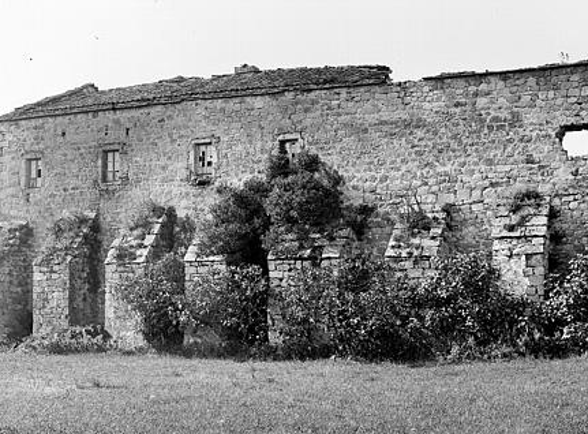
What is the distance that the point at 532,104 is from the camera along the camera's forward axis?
18.4 metres

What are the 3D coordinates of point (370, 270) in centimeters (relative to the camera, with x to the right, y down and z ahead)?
(175, 123, 1772)

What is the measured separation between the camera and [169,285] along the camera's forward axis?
19.9m

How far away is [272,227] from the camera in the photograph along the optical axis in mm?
19142

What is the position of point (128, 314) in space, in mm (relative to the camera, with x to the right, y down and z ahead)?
(-4285, 2538, 20517)

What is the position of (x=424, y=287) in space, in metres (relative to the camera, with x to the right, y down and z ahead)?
(2.81, 1.51, 16.62)

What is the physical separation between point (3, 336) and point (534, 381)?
16266mm

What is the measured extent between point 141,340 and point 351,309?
6.36 meters

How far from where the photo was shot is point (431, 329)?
16258 millimetres

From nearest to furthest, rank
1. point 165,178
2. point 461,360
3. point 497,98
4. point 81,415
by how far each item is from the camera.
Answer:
point 81,415
point 461,360
point 497,98
point 165,178

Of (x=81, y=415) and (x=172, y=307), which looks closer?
(x=81, y=415)

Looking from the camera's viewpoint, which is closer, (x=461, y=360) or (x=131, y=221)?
(x=461, y=360)

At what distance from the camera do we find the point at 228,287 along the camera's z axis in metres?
18.7

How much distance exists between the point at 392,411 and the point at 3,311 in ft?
53.4

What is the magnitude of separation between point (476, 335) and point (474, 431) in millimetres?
7476

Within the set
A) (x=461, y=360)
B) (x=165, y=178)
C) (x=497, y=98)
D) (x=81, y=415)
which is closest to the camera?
(x=81, y=415)

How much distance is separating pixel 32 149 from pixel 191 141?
228 inches

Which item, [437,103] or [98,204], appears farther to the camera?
[98,204]

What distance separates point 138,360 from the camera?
58.0ft

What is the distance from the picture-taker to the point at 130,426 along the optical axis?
9.15 m

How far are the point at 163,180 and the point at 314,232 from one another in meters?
5.87

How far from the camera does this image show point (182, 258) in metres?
20.7

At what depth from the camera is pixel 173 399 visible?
36.7 ft
